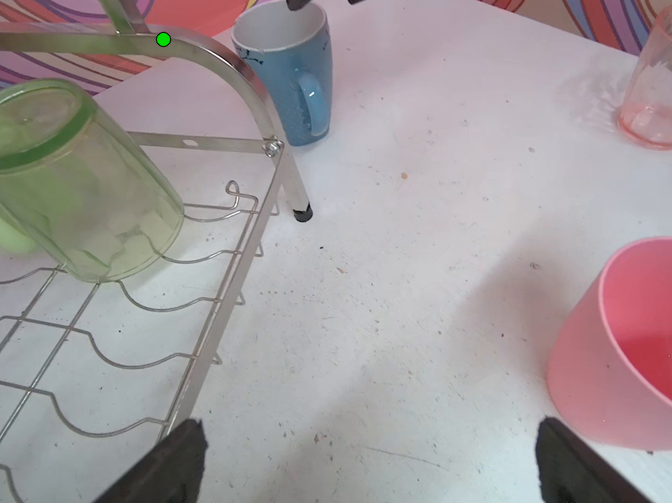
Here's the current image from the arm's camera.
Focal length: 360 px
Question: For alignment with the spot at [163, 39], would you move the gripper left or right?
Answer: left

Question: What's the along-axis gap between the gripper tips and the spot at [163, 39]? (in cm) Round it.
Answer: 17

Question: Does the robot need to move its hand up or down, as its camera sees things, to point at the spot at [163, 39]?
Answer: up

